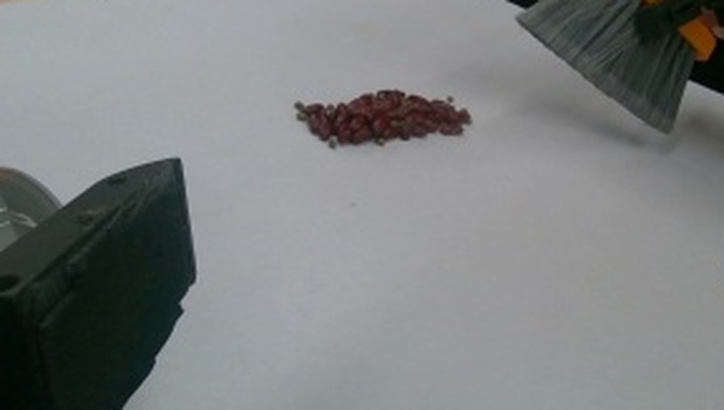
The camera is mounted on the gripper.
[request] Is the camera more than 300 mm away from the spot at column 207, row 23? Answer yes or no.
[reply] Yes.
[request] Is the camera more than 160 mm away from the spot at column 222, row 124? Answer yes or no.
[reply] Yes.
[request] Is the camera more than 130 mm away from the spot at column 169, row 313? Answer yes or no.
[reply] No.
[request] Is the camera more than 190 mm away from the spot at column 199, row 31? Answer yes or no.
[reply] Yes.
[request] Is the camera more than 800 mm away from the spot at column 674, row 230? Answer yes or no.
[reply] No.
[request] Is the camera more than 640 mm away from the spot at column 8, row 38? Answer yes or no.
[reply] No.
